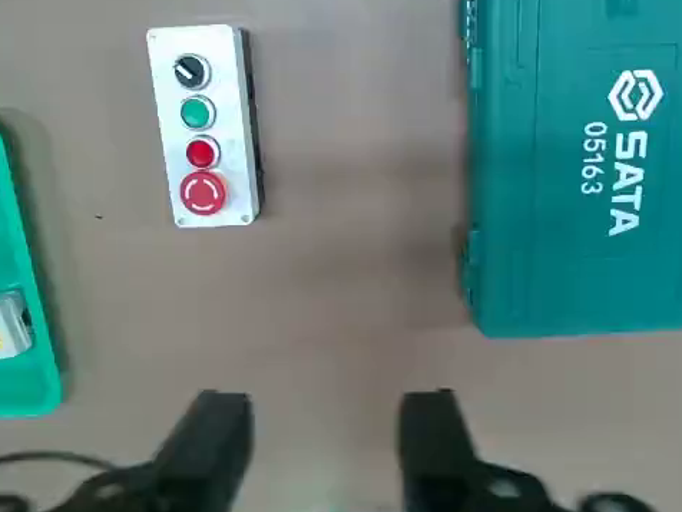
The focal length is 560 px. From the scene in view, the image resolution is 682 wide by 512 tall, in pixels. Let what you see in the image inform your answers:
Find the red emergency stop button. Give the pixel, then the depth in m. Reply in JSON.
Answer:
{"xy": [202, 192], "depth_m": 0.476}

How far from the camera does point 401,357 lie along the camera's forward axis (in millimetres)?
619

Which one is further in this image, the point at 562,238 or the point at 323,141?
the point at 323,141

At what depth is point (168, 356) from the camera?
631mm

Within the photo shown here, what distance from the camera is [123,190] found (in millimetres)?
565

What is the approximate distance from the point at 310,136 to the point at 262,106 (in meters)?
0.053

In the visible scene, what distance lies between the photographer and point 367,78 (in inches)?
20.31

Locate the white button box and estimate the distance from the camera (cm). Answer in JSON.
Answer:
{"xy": [198, 125], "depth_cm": 46.3}

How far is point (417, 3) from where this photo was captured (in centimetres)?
49.1

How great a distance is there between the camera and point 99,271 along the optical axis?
599 mm

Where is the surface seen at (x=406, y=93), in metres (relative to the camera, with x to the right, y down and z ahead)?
(0.062, -0.154, 0.519)

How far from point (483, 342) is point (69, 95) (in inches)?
19.38

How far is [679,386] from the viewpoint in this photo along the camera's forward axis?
61.9 centimetres

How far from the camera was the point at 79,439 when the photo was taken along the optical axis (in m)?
0.676

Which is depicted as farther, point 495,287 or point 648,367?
point 648,367

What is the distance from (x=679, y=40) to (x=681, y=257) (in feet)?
0.619

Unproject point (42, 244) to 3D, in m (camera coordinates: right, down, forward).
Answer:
(-0.313, -0.013, 0.591)

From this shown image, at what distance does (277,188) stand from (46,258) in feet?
0.855

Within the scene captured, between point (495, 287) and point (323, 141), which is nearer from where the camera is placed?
point (495, 287)
